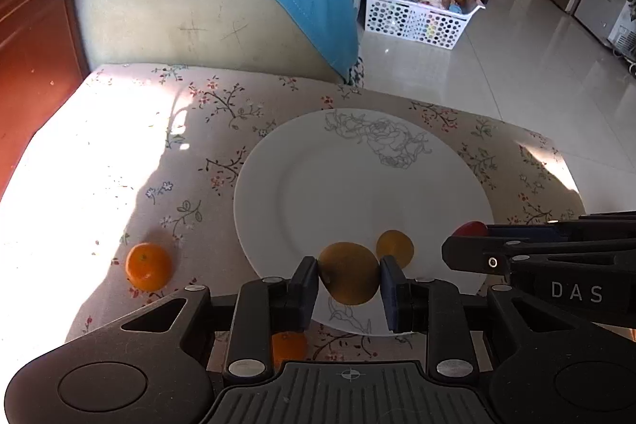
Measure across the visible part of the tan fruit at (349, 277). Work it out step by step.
Physical span ~ 2.6 cm
Edge pixels: (349, 242), (349, 305)
Span in pixels = 305 - 242 = 63 px
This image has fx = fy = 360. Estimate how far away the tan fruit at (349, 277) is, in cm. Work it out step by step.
Distance = focal length * physical span / span in pixels = 360 * 2.6 / 63 = 14.9 cm
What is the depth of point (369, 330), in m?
0.204
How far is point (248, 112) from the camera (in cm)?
31.9
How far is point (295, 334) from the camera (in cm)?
18.6
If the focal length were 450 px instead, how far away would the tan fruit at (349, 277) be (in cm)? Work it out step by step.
Distance = focal length * physical span / span in pixels = 450 * 2.6 / 63 = 18.6 cm
